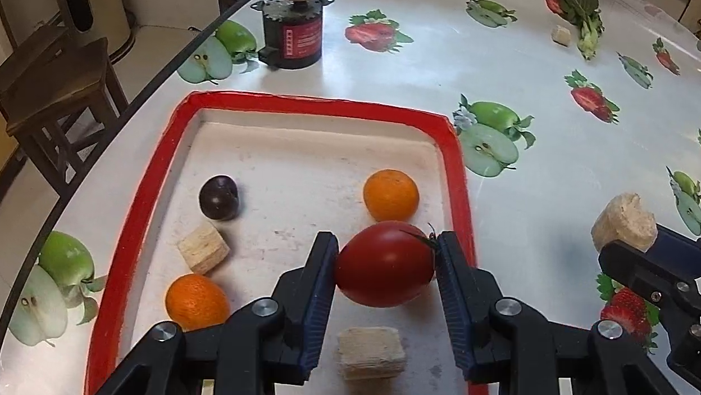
Query: If x runs from the photo's left edge rightward, is the small tan block located at 204,249's x minus the red tomato located at 385,266's x negative? Answer in JSON.
Result: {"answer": "yes"}
Query: To line the red tomato located at 385,266 up horizontally with the small tan block located at 204,249 in the image, which way should it not slide, right or left? Answer in JSON.
Result: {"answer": "right"}
